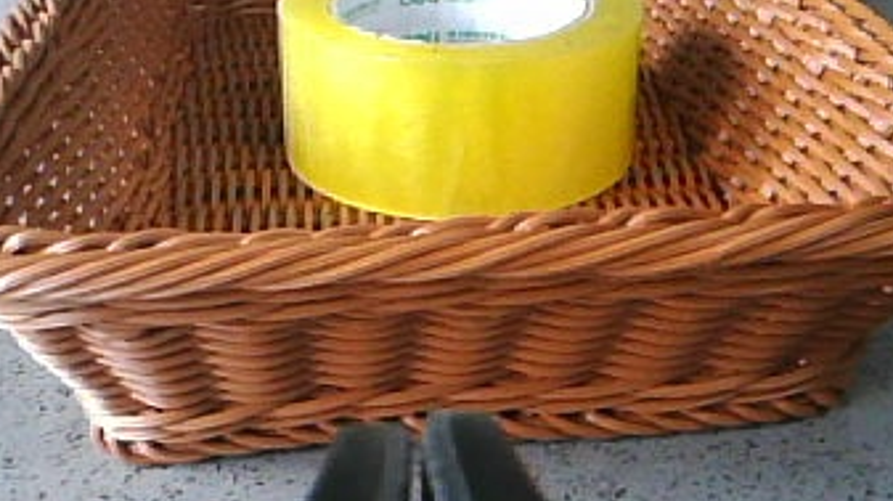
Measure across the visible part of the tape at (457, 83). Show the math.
Real size ≈ 10.2 cm
Edges: (284, 86), (634, 86)
Size in the image = 634 - 284 = 350 px
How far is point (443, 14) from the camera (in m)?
0.431
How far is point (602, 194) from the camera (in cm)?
38.9
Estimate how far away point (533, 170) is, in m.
0.361
